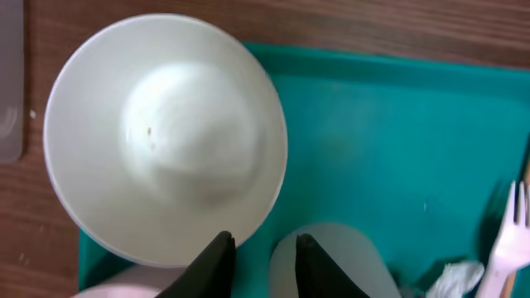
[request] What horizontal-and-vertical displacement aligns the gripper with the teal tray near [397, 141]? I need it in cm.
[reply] right: 8.3, then up: 0.3
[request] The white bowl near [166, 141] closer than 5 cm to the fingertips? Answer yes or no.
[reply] no
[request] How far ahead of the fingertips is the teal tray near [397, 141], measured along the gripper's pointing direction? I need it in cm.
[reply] 8.3
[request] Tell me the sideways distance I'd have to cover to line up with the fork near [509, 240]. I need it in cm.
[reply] right: 14.5
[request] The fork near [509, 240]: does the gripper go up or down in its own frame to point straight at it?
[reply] down
